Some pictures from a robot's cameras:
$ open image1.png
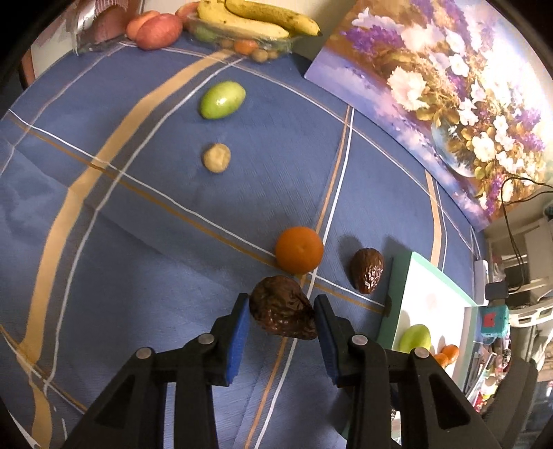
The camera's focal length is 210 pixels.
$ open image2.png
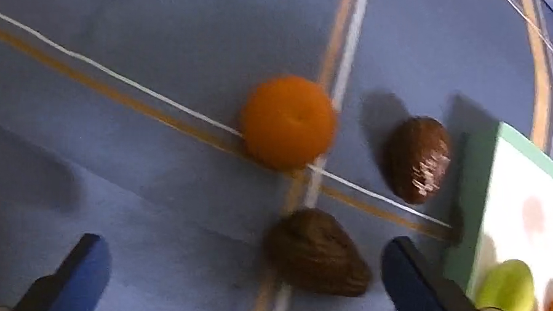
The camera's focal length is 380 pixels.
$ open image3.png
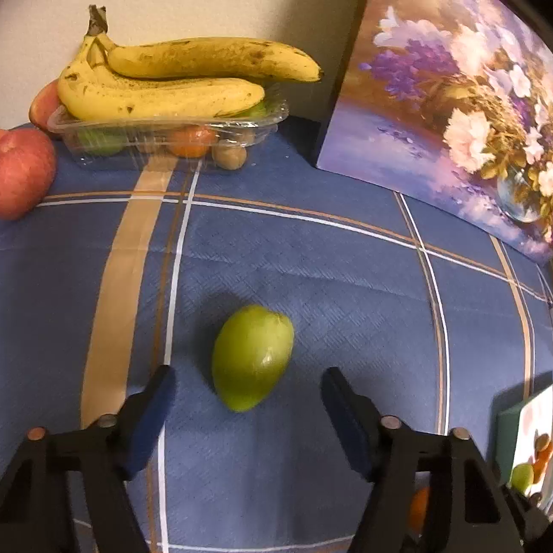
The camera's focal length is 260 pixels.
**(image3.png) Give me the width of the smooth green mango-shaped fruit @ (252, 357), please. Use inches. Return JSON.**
{"value_in": 1.3}

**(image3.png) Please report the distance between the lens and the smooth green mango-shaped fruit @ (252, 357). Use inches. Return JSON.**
{"value_in": 4.2}

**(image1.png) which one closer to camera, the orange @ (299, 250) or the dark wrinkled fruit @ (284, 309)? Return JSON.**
{"value": "dark wrinkled fruit"}

